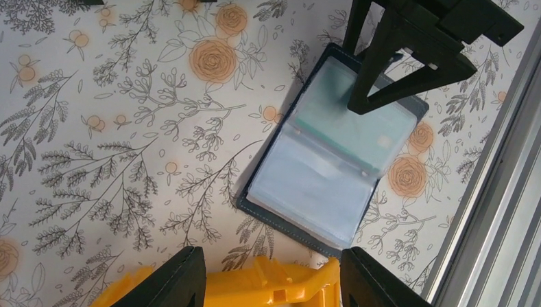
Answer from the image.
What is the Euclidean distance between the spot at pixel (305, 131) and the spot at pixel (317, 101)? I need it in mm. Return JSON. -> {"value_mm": 27}
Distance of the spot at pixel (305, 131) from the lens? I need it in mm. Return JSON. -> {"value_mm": 250}
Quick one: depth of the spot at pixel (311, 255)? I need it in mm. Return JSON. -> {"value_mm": 253}
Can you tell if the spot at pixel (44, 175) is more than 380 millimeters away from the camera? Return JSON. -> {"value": false}
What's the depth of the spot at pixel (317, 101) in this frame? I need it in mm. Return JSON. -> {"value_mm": 250}
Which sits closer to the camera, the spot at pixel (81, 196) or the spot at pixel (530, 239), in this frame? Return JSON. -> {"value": "spot at pixel (81, 196)"}
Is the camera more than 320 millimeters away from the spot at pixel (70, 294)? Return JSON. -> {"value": false}
